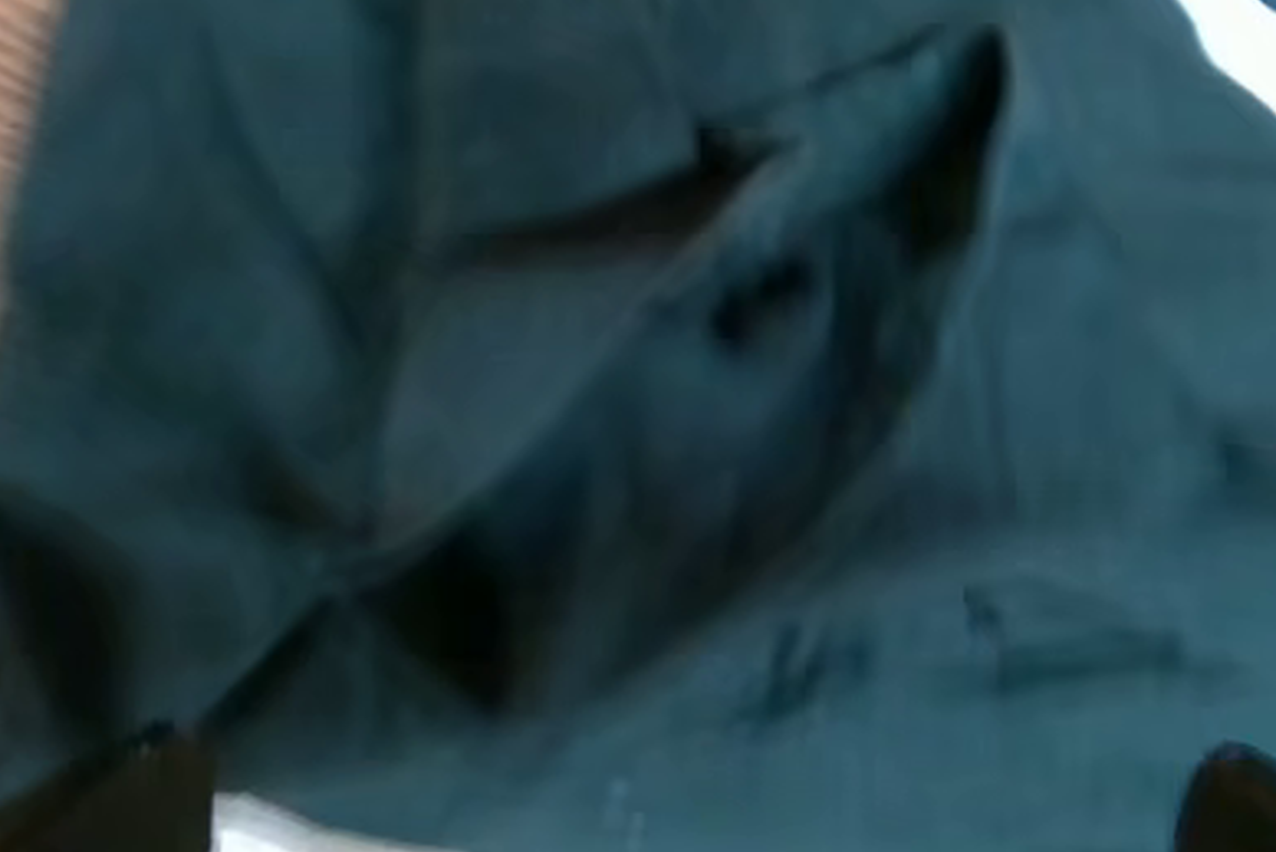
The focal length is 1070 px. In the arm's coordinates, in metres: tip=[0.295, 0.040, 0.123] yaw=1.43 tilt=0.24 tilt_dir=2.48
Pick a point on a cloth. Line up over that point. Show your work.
Cloth: pixel (741, 419)
Where the gripper would land: (625, 422)
Offset right in the image ≈ 0.023 m
Offset up in the image ≈ 0.000 m
Image right, in the arm's axes = (cos(yaw), sin(yaw)) = (cos(1.43), sin(1.43)) = (0.140, 0.990)
Image up, in the arm's axes = (-sin(yaw), cos(yaw)) = (-0.990, 0.140)
Move = offset right × image right + offset up × image up = 0.023 × (0.140, 0.990) + 0.000 × (-0.990, 0.140) = (0.003, 0.023) m
Goal = tip + move = (0.295, 0.040) + (0.003, 0.023) = (0.298, 0.063) m
Length of the move = √(0.003² + 0.023²) = 0.023 m
Already lined up (within 0.02 m)? 0.023 ≥ 0.02, so no
